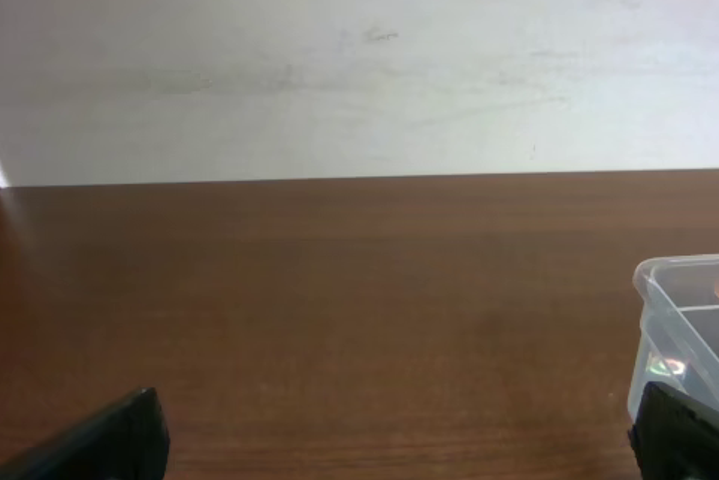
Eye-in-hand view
Determine whether the container at (718, 296) is within 40 centimetres of the end-effector fingertips.
=> Yes
